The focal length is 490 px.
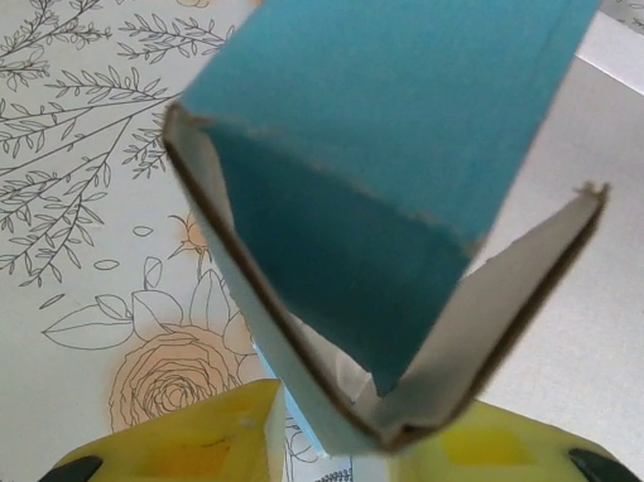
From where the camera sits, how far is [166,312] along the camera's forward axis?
158mm

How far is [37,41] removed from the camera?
0.180 metres

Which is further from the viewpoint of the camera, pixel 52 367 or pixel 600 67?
pixel 600 67

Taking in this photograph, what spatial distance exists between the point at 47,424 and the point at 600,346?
186mm

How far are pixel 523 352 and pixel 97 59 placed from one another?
0.622 ft

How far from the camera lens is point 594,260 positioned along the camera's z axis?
0.192 m

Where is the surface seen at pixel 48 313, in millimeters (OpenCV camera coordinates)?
(-84, 22, 152)

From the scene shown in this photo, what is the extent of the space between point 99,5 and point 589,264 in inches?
8.58

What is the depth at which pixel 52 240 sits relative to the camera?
0.159 m

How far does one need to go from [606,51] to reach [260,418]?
0.794ft

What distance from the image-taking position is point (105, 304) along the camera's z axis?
0.156m

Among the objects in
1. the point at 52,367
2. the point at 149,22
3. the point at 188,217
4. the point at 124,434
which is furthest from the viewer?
the point at 149,22

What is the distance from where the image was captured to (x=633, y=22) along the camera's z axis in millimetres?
241

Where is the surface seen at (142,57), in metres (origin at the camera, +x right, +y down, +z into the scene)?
(-0.069, -0.071, 0.186)

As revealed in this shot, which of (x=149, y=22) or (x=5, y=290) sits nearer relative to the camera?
(x=5, y=290)

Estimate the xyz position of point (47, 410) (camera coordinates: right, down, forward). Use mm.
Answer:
(-80, 49, 144)

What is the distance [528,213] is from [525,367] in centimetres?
6.0

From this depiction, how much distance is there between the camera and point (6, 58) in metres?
0.176

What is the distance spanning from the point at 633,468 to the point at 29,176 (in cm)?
22.8

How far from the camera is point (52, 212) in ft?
0.531

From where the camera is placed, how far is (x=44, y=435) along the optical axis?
0.142 meters

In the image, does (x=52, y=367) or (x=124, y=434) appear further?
(x=52, y=367)

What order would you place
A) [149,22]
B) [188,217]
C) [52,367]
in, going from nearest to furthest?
1. [52,367]
2. [188,217]
3. [149,22]
